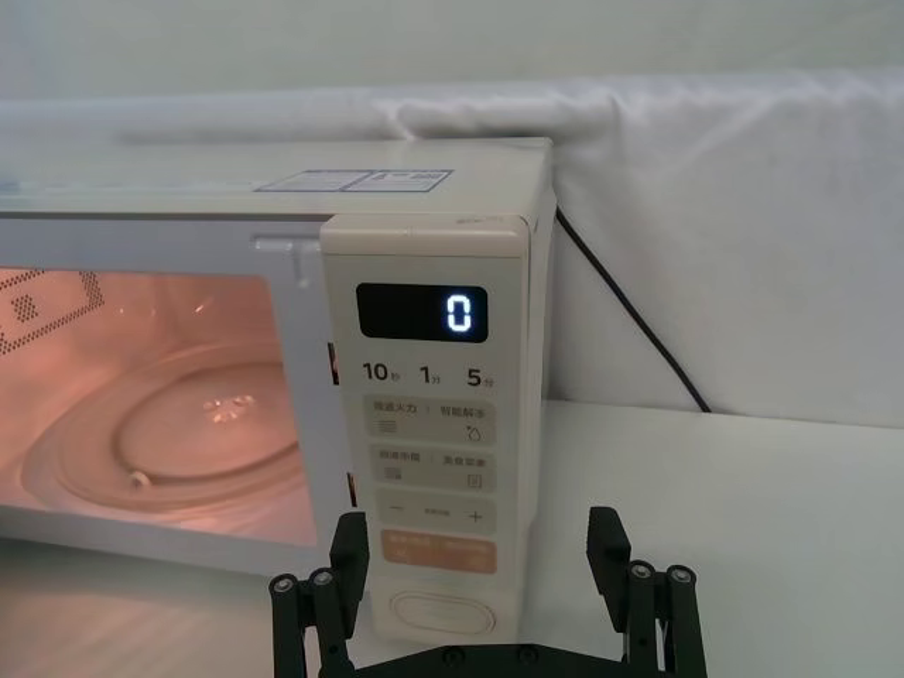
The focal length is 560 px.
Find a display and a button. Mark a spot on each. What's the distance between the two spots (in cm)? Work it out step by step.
Display: pixel (393, 311), depth ≈ 22.3 cm
Button: pixel (421, 610), depth ≈ 30.1 cm
Offset across the image ≈ 15.8 cm
Depth offset = 30.1 - 22.3 = 7.8 cm
Distance = sqrt(offset across the image^2 + depth offset^2) = sqrt(15.8^2 + 7.8^2) = 17.6 cm
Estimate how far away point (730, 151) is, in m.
0.427
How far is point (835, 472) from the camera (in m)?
0.453
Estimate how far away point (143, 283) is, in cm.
55.8
